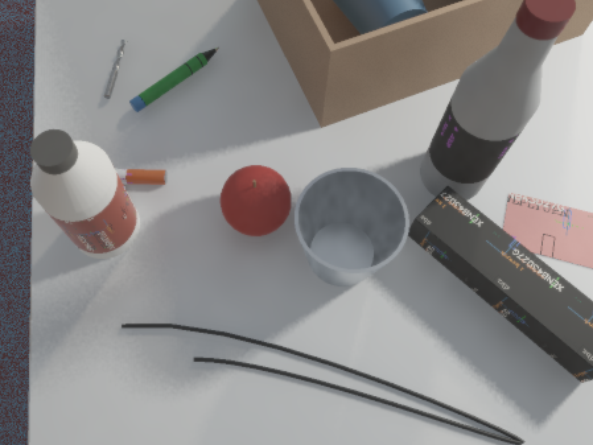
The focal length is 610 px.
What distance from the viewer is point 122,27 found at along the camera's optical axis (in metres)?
0.647

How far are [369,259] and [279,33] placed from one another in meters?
0.254

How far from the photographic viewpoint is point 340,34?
64.6 centimetres

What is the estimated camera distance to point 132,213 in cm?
53.1

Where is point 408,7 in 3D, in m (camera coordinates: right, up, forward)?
(0.104, 0.200, 0.569)

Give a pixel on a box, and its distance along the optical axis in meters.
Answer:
(521, 287), 0.510 meters

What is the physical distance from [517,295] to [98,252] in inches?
13.98

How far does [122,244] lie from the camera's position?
537 millimetres

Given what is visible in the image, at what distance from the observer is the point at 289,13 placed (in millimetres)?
565

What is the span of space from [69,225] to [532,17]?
14.12 inches

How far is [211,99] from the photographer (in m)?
0.615

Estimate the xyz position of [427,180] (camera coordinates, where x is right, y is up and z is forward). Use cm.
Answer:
(12.1, 3.9, 57.3)

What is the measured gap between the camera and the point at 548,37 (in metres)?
0.384

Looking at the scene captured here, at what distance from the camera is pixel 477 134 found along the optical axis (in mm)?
470

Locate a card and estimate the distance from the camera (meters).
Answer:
[555,230], 0.570 meters
